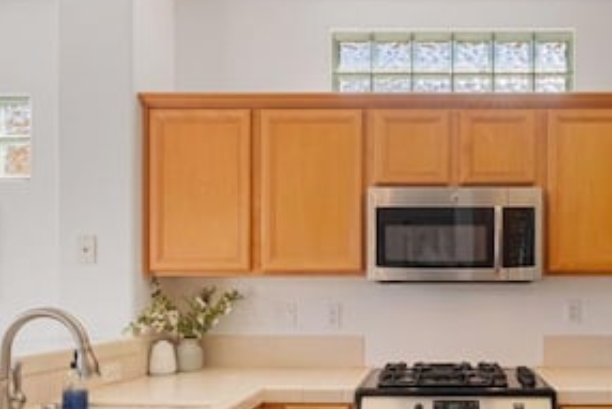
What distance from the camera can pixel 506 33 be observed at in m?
3.50

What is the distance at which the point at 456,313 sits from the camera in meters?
3.27

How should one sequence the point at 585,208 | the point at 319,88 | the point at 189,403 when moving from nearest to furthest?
1. the point at 189,403
2. the point at 585,208
3. the point at 319,88

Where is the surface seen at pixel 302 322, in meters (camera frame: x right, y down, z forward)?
(-0.01, 0.57, 3.40)

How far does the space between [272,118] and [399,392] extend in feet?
4.47

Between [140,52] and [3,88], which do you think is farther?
[3,88]

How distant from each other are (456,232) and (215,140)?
1.15 metres

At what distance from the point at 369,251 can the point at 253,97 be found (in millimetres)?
855

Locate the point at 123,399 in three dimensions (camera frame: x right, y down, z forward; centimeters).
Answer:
(-63, 69, 254)

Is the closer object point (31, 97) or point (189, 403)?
point (189, 403)

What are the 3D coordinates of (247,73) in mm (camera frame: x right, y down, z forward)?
(-263, -628, 3662)

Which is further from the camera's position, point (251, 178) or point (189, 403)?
point (251, 178)

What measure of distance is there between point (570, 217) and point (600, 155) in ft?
1.00

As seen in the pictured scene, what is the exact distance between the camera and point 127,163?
3.28m

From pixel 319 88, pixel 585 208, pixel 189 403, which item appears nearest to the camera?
pixel 189 403

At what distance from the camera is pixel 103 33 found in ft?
11.1

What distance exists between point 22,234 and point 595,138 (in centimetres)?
293

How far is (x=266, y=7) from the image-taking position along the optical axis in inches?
145

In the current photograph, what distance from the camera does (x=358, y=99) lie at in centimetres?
316

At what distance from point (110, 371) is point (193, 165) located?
96 cm

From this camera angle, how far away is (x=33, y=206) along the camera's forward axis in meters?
3.98

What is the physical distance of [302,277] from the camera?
321 centimetres

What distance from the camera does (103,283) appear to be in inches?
128
